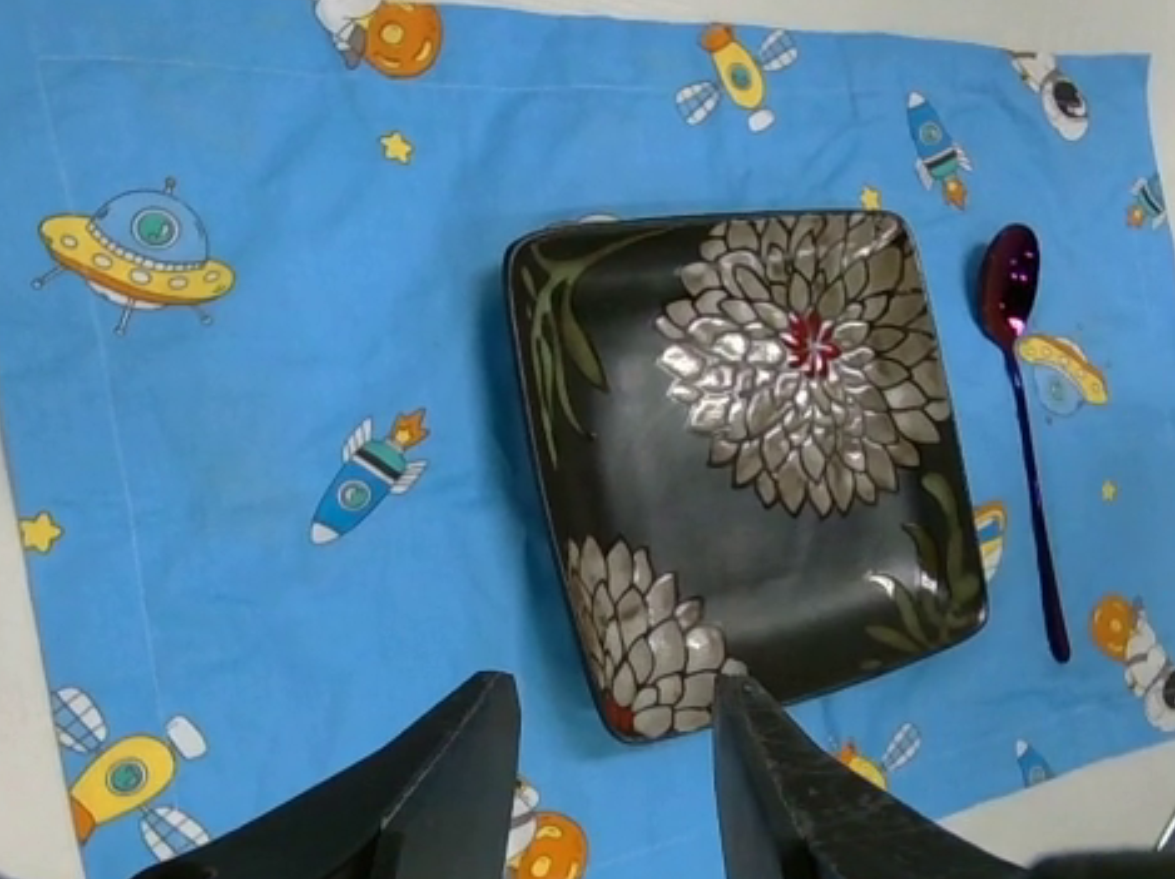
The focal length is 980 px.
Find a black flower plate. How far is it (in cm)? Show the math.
Location: (750, 469)
Endpoints: (700, 219), (795, 696)
Span in pixels = √((795 − 700)² + (696 − 219)²) = 486 px
Actual span ≈ 19.1 cm
Depth = focal length × actual span / span in pixels = 980 × 19.1 / 486 = 38.5 cm
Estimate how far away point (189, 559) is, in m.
0.319
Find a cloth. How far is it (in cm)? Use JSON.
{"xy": [249, 201], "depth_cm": 33.3}
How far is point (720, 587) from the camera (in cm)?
39.1
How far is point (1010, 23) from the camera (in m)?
0.488
